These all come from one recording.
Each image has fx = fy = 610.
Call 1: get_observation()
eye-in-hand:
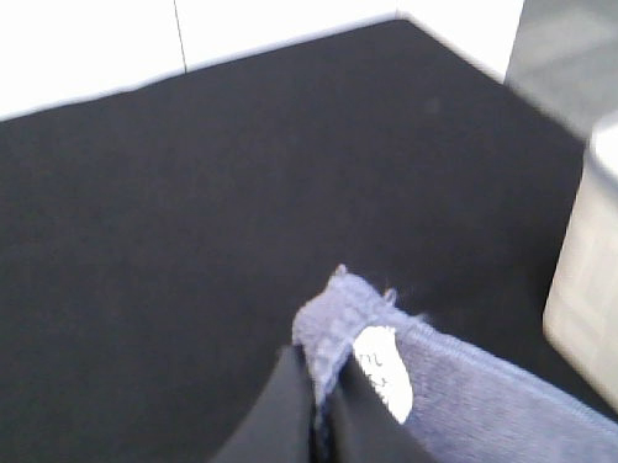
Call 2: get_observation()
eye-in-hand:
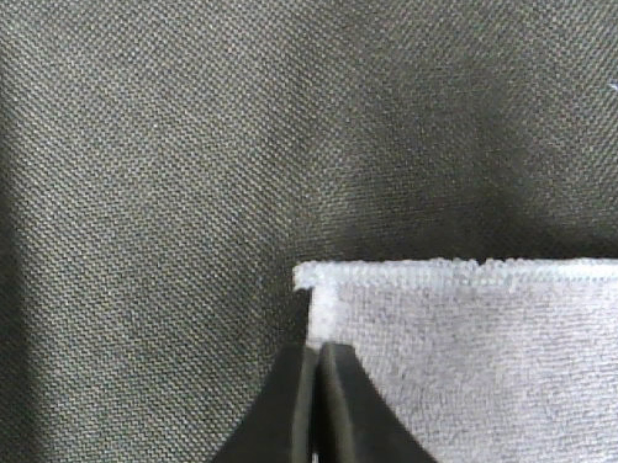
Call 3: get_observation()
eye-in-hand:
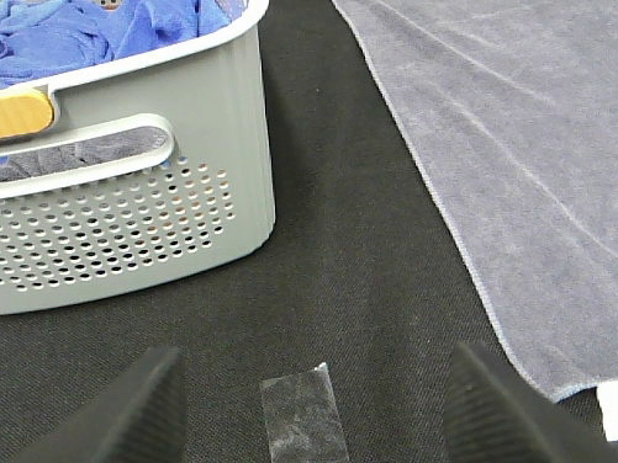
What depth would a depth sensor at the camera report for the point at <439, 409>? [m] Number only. 0.372
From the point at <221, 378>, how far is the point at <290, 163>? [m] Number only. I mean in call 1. 0.316
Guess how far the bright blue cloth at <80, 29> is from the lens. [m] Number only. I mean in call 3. 0.534
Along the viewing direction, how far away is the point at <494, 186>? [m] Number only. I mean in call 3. 0.487
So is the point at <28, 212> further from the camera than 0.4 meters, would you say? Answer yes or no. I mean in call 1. Yes
